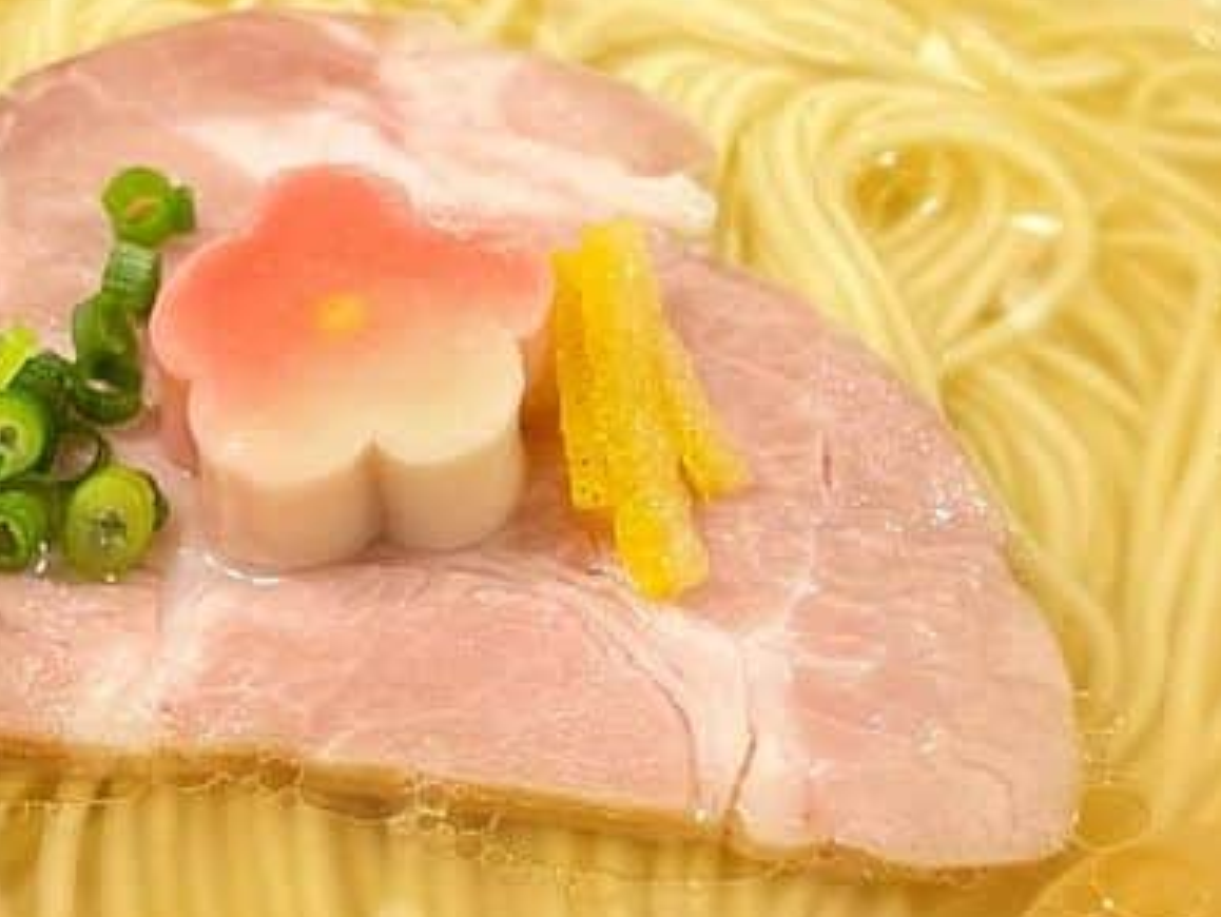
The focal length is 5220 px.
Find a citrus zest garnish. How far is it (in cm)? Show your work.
Pixel: (634, 412)
Edge pixels: (593, 229), (678, 596)
Size in the image = sqrt((678 - 593)^2 + (596 - 229)^2) = 377 px
True size: about 2.6 cm
Depth = focal length * true size / size in the image = 5220 * 2.6 / 377 = 36.0 cm
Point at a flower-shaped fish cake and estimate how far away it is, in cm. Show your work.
Pixel: (349, 374)
Edge pixels: (276, 567), (412, 207)
Size in the image = sqrt((412 - 276)^2 + (567 - 207)^2) = 385 px
True size: about 2.6 cm
Depth = focal length * true size / size in the image = 5220 * 2.6 / 385 = 35.3 cm
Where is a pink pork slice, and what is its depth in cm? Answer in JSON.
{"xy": [412, 656], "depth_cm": 35.8}
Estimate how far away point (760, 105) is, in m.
0.42
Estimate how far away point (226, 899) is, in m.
0.35
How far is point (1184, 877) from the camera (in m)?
0.35
